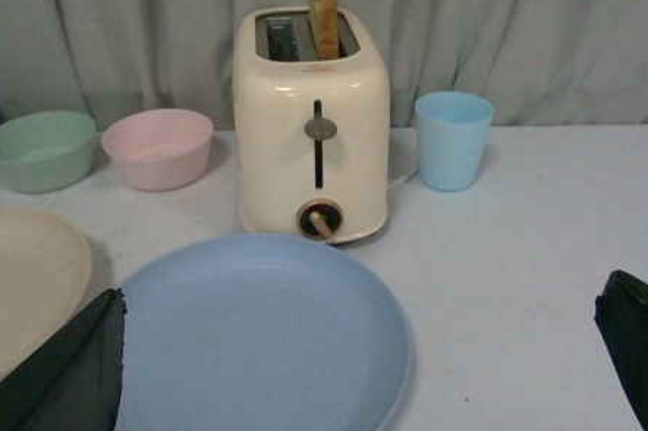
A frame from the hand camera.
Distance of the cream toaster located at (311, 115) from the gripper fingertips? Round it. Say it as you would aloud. Thirty-five centimetres
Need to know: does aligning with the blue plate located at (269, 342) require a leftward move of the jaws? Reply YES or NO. YES
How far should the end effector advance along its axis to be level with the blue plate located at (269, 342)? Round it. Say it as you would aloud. Twenty-three centimetres
